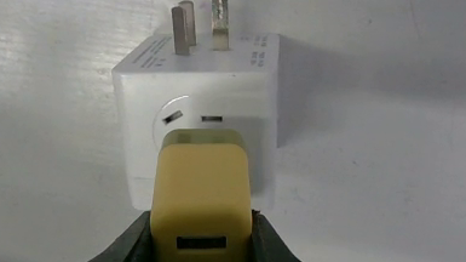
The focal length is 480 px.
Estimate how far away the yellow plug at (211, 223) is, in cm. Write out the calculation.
Real size ≈ 2.6 cm
Endpoints: (150, 223), (252, 223)
Size in the image = 252 − 150 = 102 px
Depth = focal length × real size / size in the image = 480 × 2.6 / 102 = 12.2 cm
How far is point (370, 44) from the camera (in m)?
0.207
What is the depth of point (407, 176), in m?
0.235
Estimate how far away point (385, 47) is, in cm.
20.8
